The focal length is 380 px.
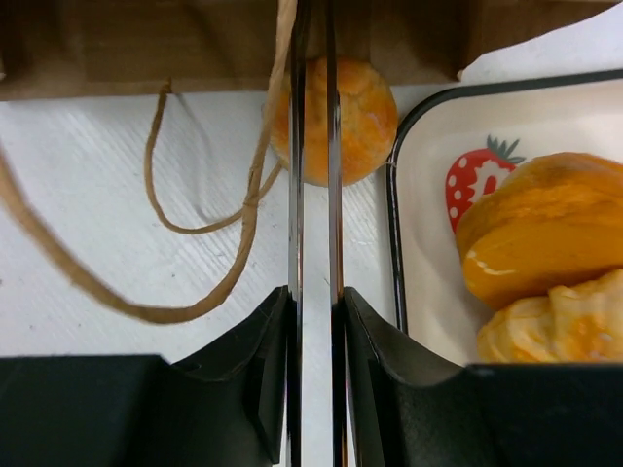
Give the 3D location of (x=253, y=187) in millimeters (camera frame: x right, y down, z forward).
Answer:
(-37, -30, 218)

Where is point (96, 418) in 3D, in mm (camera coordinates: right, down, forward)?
(-19, 15, 32)

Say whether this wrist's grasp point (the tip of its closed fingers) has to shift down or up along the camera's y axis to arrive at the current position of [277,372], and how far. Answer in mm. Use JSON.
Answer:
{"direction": "down", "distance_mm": 18}

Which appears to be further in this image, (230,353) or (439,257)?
(439,257)

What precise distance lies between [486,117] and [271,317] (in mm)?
179

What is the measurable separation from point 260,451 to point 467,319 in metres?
0.197

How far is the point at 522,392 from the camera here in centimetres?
3.3

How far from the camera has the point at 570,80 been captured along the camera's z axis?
20.7cm

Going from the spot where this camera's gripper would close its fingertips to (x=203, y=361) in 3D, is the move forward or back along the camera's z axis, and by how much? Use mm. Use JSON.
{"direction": "back", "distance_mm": 71}

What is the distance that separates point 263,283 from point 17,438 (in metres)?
0.203

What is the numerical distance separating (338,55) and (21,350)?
9.95 inches

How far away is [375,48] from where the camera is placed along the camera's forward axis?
210mm

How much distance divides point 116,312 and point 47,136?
0.353 ft

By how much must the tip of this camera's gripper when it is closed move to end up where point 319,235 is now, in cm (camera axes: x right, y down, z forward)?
(0.2, -2.0, 8.1)

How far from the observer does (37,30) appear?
0.198 meters

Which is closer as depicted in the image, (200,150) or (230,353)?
(230,353)

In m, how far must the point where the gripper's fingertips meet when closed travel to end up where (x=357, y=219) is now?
0.089

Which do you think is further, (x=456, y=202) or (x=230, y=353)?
(x=456, y=202)

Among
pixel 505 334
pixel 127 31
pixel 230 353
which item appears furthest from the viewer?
pixel 127 31

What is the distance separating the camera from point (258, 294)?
234 millimetres

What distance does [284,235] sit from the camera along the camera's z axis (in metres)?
0.229

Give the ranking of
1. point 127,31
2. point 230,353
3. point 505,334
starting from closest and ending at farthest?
1. point 230,353
2. point 505,334
3. point 127,31

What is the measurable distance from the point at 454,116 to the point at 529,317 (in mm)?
116

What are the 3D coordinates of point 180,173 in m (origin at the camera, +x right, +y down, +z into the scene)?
(-0.079, -0.037, 0.218)

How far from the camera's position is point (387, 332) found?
10.0cm

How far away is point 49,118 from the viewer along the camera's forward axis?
0.683 ft

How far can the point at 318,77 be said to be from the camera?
0.601ft
